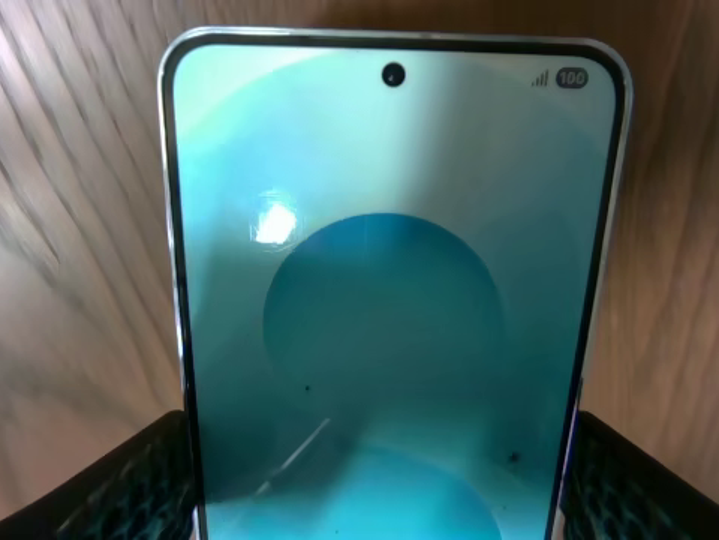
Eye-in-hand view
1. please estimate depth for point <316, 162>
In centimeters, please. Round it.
7 centimeters
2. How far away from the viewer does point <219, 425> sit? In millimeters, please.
88 millimeters
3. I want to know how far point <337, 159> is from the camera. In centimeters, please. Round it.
7 centimeters
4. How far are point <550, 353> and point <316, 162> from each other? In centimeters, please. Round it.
5 centimeters
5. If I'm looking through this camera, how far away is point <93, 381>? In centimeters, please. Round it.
16 centimeters
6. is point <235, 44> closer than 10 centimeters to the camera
yes
